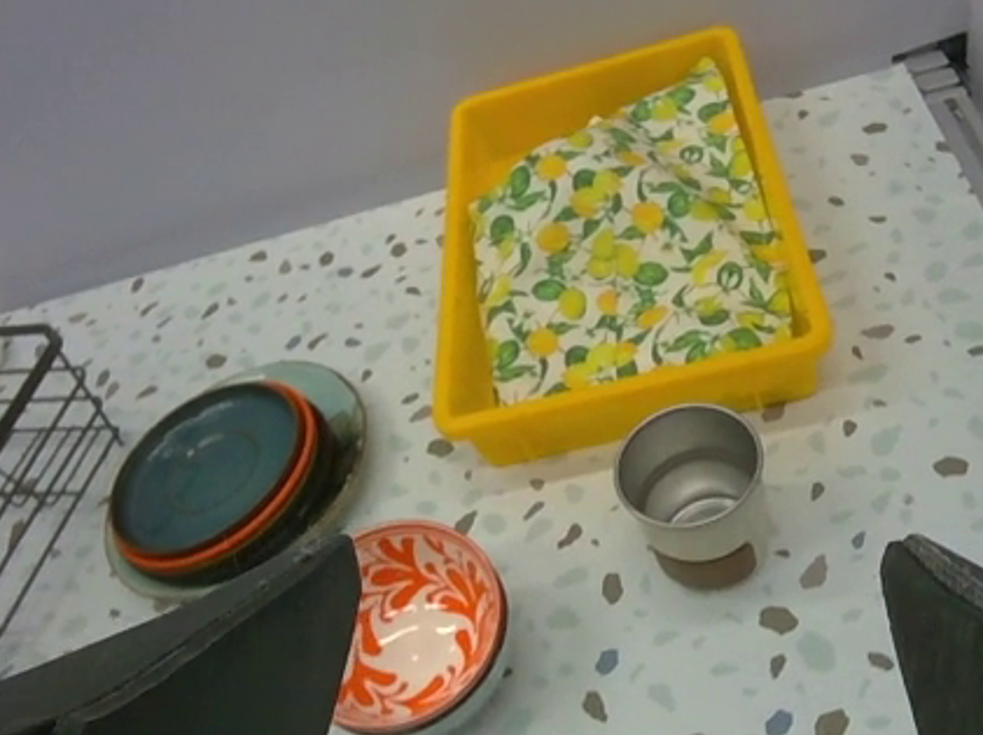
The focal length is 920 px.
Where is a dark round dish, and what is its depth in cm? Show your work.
Pixel: (218, 456)
Endpoints: (128, 545), (282, 392)
Apparent span = √((282 − 128)² + (545 − 392)²) = 217 px
True span ≈ 13.9 cm
Depth = focal length × true span ÷ apparent span = 920 × 13.9 ÷ 217 = 58.9 cm
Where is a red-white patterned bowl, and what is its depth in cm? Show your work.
Pixel: (426, 666)
Endpoints: (415, 731), (437, 525)
Apparent span = √((437 − 415)² + (731 − 525)²) = 207 px
True span ≈ 11.1 cm
Depth = focal length × true span ÷ apparent span = 920 × 11.1 ÷ 207 = 49.3 cm
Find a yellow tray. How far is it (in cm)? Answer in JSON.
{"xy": [498, 124], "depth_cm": 78.9}
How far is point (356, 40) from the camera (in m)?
0.744
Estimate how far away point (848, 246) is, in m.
0.653
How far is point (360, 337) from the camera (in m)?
0.726
